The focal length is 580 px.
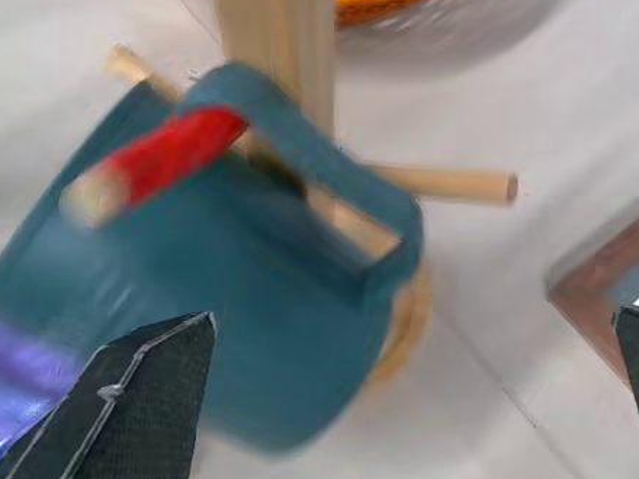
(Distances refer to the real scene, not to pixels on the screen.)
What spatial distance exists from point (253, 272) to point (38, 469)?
91mm

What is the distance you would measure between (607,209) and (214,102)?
10.28 inches

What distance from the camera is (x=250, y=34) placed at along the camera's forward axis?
0.440ft

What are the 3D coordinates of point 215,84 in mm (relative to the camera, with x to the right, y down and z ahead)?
(-23, -35, 133)

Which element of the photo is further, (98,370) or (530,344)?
(530,344)

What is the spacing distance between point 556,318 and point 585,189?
0.08 metres

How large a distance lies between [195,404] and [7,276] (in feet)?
0.24

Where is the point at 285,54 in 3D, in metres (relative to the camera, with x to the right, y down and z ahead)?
(-0.008, -0.043, 0.136)

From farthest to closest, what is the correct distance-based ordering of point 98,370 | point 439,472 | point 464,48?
point 464,48, point 439,472, point 98,370

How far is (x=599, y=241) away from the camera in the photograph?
303 millimetres

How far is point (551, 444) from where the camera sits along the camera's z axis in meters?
0.26

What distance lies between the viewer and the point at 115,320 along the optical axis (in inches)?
5.45

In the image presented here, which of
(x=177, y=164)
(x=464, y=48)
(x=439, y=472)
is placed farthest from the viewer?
(x=464, y=48)

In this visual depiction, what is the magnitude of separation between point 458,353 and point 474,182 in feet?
0.45

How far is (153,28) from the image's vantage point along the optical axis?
0.38m

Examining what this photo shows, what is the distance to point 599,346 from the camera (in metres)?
0.28

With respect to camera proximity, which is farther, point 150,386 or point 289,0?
point 289,0

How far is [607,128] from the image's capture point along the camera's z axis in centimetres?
33.8

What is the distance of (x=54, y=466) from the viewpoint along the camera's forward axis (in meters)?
0.06

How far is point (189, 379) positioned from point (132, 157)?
1.75 inches

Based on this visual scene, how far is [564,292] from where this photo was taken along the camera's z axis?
0.29m

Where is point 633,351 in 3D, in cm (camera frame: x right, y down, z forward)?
(5.3, 1.9, 9.2)

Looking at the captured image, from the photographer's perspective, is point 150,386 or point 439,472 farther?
point 439,472
